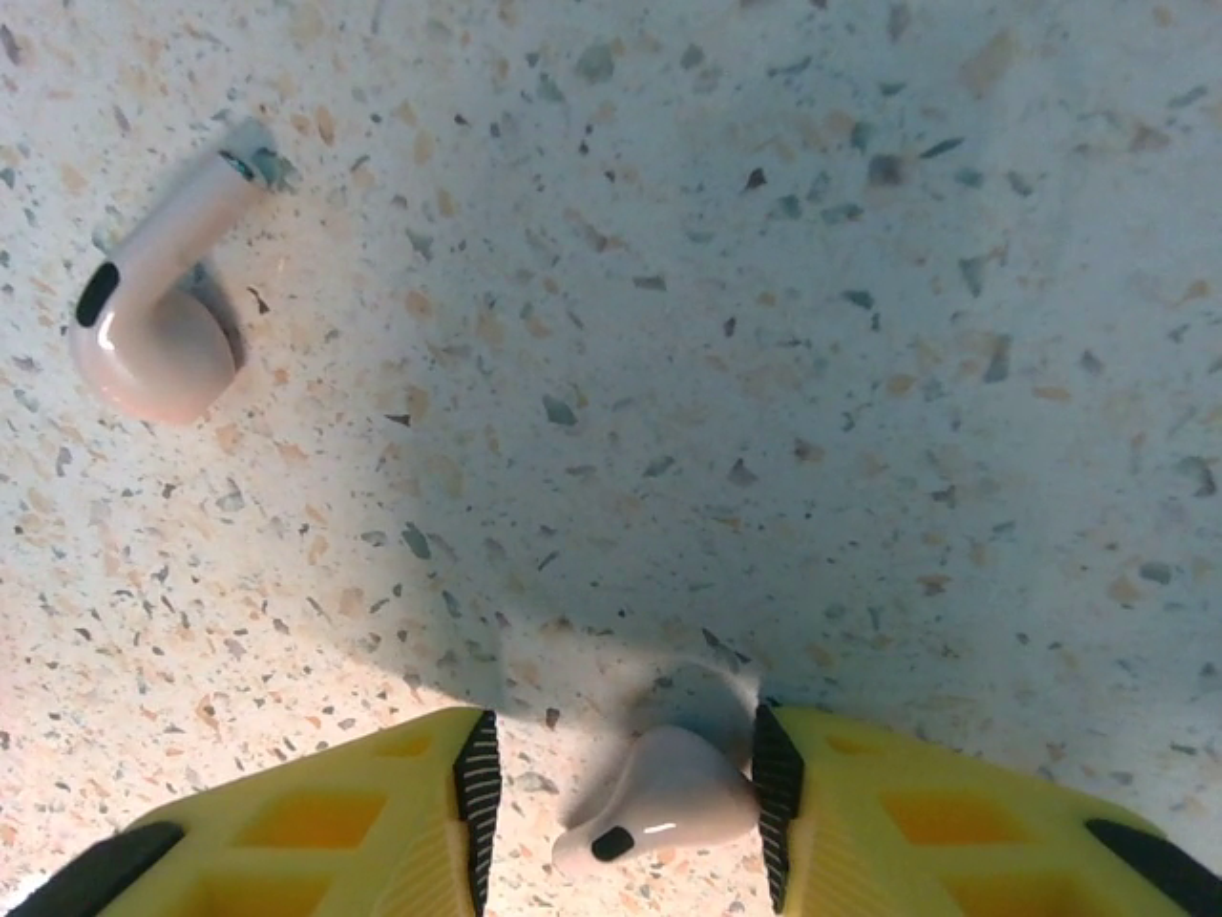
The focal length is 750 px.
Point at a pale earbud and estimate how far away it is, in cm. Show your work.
Position in the image: (146, 342)
Edges: (141, 417), (177, 190)
Apparent span = sqrt((177 - 141)^2 + (417 - 190)^2) = 230 px
True span: about 2.6 cm
Depth = focal length * true span / apparent span = 750 * 2.6 / 230 = 8.5 cm
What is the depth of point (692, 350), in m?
0.078
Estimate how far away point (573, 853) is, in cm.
9.8
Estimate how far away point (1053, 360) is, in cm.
7.0
